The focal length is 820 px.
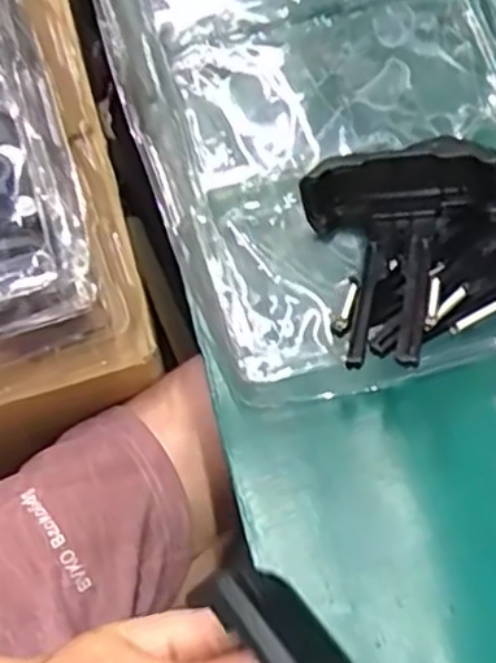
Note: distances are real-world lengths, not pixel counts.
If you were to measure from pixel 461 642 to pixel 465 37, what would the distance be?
1.065 feet

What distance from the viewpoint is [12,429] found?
0.609 meters

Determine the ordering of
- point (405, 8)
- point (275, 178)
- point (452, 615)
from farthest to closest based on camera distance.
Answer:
point (405, 8), point (275, 178), point (452, 615)

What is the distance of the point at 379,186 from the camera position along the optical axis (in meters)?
0.411

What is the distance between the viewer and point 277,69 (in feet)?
1.501

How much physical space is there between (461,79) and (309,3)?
0.303 ft

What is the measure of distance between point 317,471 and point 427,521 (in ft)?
0.187

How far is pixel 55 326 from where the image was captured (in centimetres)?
55.3

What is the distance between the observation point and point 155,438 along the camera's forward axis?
585mm

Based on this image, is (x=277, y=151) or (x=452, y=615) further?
(x=277, y=151)

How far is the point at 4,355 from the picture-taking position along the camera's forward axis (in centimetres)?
55.7

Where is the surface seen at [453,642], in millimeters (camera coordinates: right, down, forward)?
(92, 139, 349)

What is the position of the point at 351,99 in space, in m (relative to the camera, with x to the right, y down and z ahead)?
(0.055, -0.121, 0.454)

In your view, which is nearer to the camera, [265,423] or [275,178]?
[265,423]

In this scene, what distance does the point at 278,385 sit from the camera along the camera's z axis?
0.375m

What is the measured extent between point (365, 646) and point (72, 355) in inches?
12.38

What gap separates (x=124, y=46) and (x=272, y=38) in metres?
0.080

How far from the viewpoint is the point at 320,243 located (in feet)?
1.422

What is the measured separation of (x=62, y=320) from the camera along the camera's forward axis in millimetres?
547

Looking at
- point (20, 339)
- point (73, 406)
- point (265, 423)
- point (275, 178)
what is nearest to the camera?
point (265, 423)

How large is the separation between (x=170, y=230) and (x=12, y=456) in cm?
28.9

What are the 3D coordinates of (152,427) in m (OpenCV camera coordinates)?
(-0.069, 0.070, 0.590)

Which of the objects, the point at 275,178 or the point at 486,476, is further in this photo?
the point at 275,178
